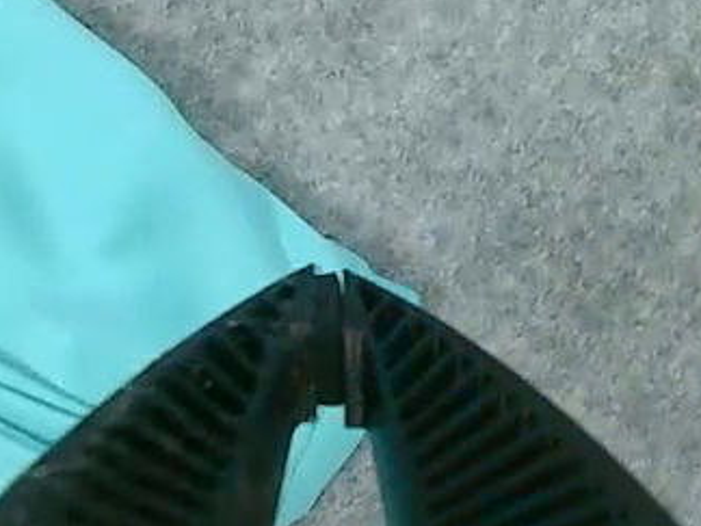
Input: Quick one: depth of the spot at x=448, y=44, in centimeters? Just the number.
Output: 22.2
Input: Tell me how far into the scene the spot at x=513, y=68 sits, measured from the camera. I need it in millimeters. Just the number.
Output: 226
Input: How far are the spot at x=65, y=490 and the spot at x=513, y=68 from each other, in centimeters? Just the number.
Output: 16.0
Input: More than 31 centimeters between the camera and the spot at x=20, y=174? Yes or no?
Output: No.
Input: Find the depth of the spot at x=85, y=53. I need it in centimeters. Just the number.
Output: 20.2
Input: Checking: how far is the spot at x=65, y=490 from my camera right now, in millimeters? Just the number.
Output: 96
